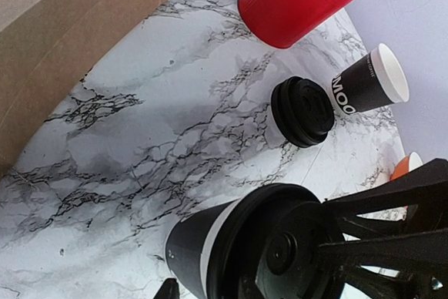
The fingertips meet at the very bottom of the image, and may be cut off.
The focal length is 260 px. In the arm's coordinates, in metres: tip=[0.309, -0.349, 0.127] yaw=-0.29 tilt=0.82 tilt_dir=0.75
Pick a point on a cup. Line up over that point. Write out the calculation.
Cup: at (373, 82)
Where the gripper would land: (139, 253)
Offset right in the picture ≈ 0.267 m
Offset up in the picture ≈ 0.186 m
Picture right, in the arm's axes = (cos(yaw), sin(yaw)) = (cos(-0.29), sin(-0.29)) = (0.958, -0.286)
Picture up, in the arm's axes = (-sin(yaw), cos(yaw)) = (0.286, 0.958)
Move = offset right · picture right + offset up · picture up = 0.267 · (0.958, -0.286) + 0.186 · (0.286, 0.958) = (0.309, 0.102) m
Target = tip + move = (0.309, -0.349) + (0.309, 0.102) = (0.618, -0.247) m
Distance to move = √(0.309² + 0.102²) = 0.325 m
Lined up before moving (within 0.02 m)? 0.325 ≥ 0.02, so no
